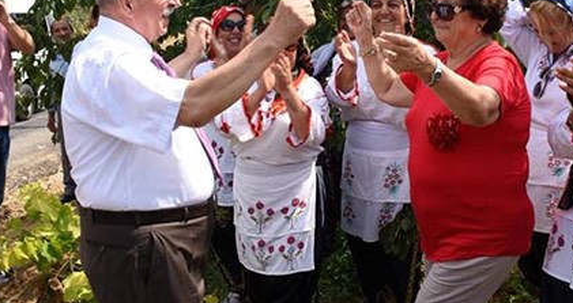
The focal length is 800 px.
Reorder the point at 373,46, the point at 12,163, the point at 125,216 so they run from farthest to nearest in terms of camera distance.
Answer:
the point at 12,163 → the point at 373,46 → the point at 125,216

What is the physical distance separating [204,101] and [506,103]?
0.92m

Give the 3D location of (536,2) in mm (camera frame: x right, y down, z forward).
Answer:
(972, -581, 3068)

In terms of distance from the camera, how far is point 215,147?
13.0ft

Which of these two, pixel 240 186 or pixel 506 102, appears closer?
pixel 506 102

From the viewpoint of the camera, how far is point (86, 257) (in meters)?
2.49

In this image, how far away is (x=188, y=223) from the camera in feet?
7.99

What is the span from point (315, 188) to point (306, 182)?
87mm

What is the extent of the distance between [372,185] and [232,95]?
60.2 inches

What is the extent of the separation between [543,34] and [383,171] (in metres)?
0.88

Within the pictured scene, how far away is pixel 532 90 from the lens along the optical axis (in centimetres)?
304

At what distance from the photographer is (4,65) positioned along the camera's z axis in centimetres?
445

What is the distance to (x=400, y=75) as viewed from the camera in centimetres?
295

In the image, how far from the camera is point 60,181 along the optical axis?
7290 millimetres

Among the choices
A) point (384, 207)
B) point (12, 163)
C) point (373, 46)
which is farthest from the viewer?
point (12, 163)

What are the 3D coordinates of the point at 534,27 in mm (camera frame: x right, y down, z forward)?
(1003, -501, 3205)

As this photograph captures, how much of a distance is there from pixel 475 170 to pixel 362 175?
1.08 metres

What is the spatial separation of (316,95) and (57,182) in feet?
14.8

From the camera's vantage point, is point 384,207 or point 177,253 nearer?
point 177,253

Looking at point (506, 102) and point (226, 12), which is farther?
point (226, 12)

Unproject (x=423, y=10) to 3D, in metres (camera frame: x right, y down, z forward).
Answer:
(0.67, -0.69, 3.86)

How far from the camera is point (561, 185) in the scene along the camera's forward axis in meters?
3.01

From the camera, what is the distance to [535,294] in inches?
162
